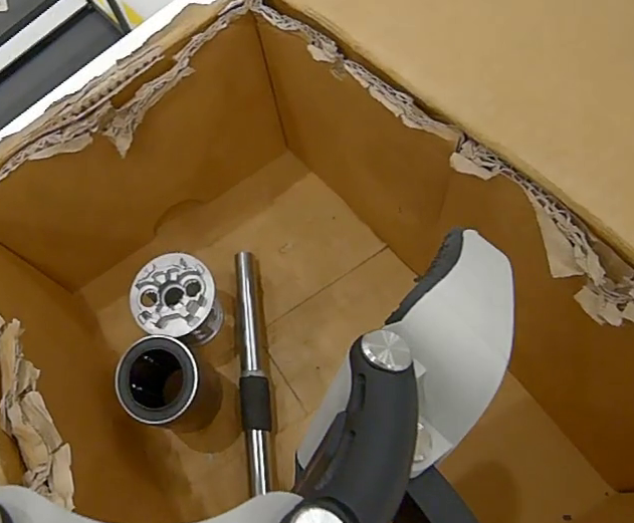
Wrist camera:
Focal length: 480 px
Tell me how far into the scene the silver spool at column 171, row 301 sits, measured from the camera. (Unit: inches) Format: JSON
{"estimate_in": 11.5}
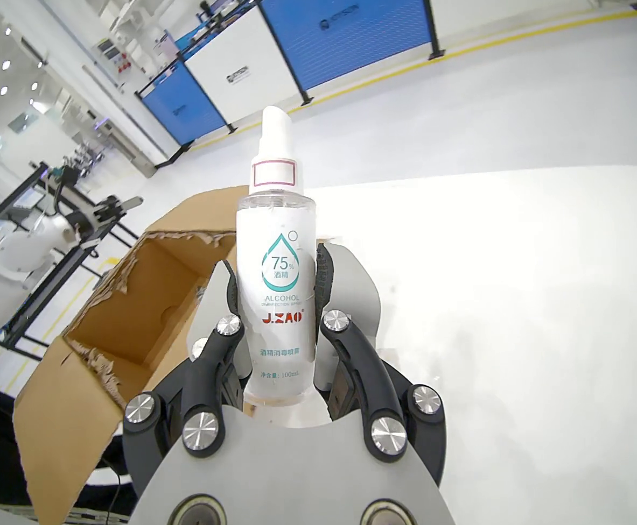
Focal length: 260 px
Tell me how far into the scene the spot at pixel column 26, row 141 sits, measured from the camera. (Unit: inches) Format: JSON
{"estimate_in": 129.0}
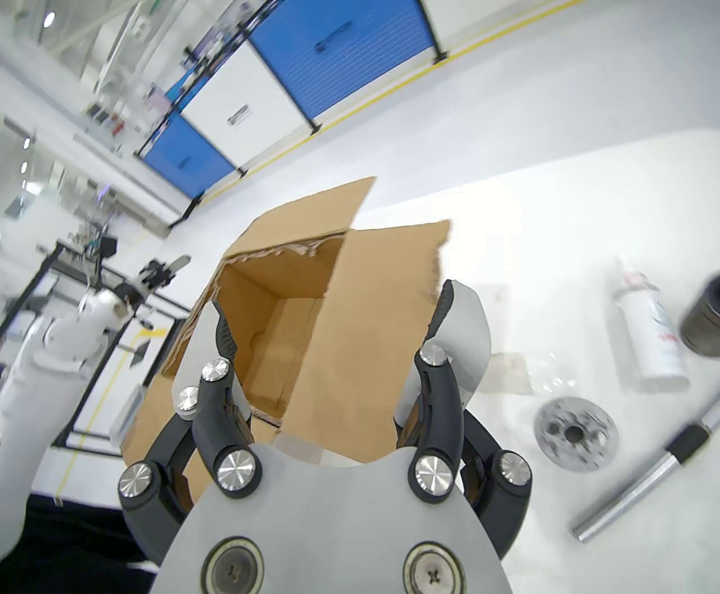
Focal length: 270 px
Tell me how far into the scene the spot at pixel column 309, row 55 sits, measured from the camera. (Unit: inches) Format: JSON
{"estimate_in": 95.7}
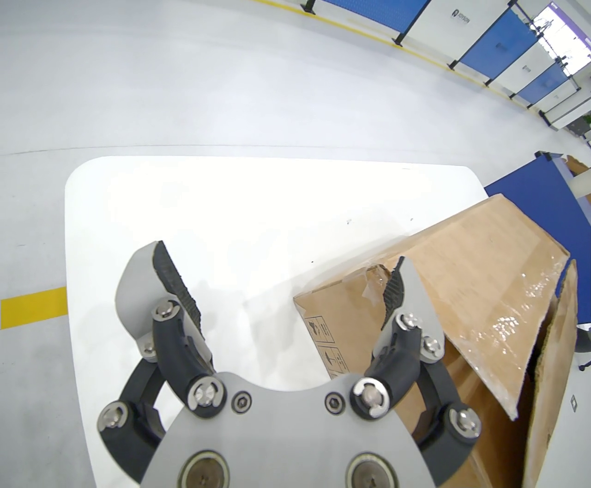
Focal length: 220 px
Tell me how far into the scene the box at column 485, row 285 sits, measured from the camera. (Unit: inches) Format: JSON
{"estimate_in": 7.0}
